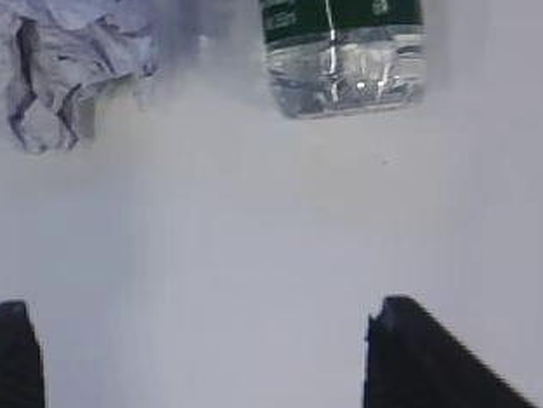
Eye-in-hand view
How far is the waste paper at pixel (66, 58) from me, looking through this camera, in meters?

0.296 meters.

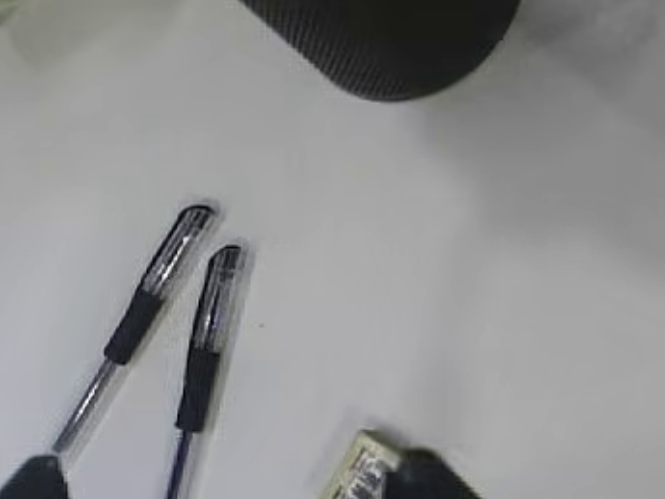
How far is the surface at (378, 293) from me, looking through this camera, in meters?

0.325 meters.

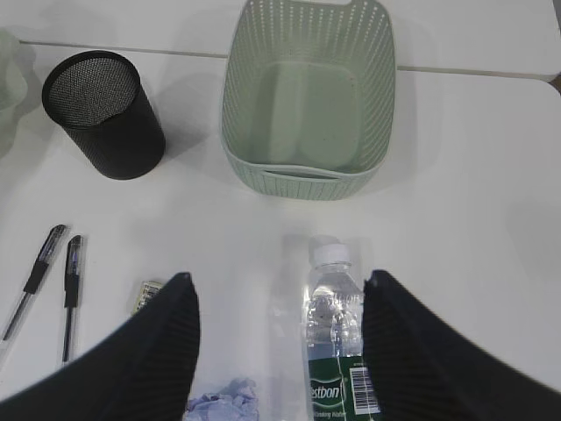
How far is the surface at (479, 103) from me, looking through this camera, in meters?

0.495 meters.

